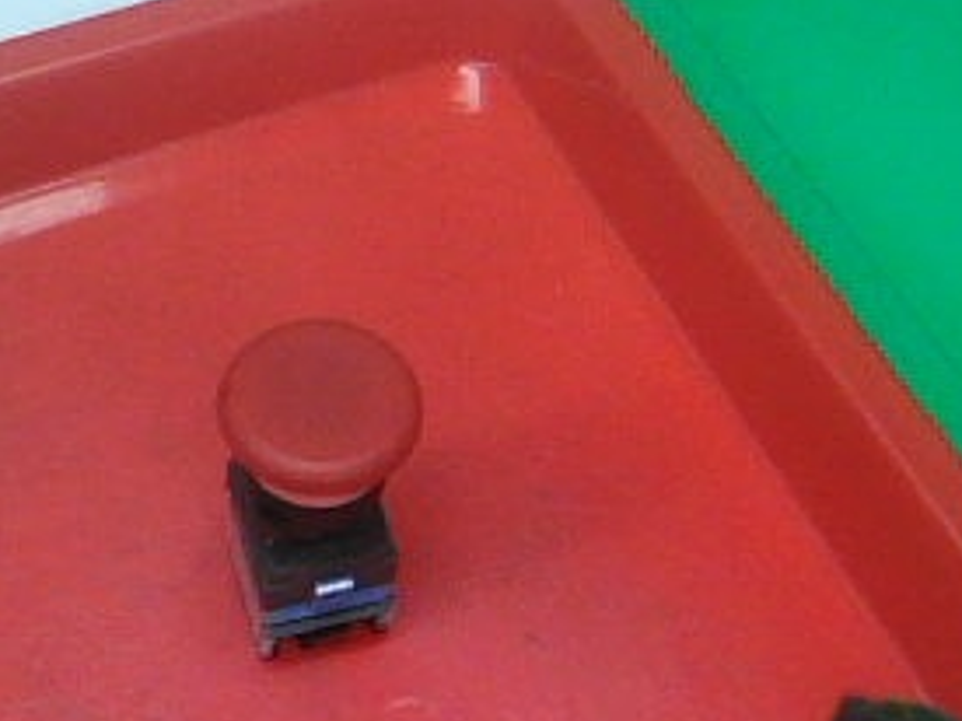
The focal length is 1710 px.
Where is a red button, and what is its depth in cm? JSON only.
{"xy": [320, 400], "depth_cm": 31.6}
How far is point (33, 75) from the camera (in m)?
0.419
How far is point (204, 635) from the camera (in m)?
0.370
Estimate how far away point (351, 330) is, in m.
0.325
